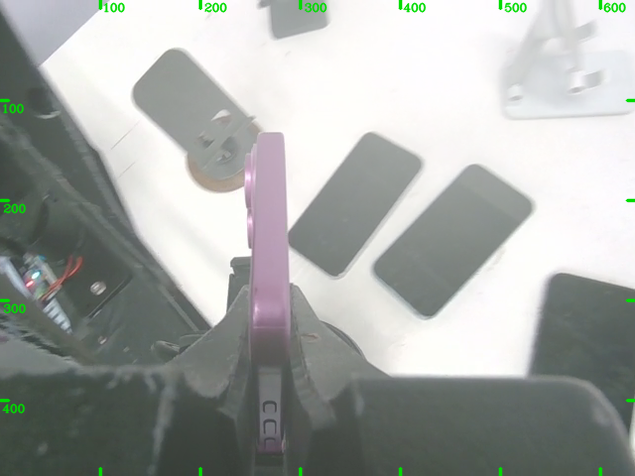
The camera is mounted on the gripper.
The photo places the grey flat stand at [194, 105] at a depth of 0.397 m.
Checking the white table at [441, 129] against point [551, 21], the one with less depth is point [551, 21].
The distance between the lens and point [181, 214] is 0.463 m.
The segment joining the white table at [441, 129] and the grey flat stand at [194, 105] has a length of 0.244 m.
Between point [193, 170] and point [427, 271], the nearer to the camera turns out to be point [427, 271].
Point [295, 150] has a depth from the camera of 0.463 m.
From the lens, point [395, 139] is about 0.445 m away.
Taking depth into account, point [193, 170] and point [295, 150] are 0.118 m apart.
